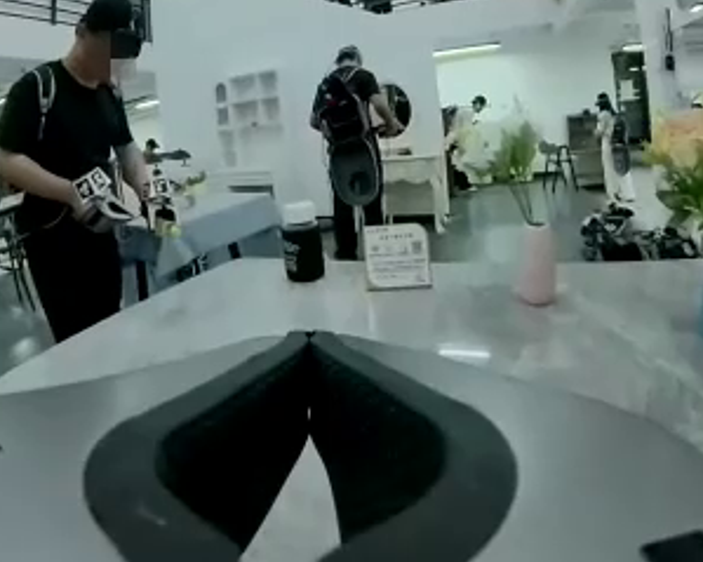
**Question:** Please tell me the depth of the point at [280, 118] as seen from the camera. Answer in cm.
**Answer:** It's about 356.9 cm away.

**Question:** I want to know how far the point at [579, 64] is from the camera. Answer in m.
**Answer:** It's 3.996 m away.

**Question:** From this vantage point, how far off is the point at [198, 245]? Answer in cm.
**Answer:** 136.9 cm from the camera.

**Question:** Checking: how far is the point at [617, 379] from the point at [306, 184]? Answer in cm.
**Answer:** Around 369.2 cm.

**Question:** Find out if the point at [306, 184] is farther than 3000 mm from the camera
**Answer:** Yes

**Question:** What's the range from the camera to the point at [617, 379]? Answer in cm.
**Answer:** Close to 36.9 cm.

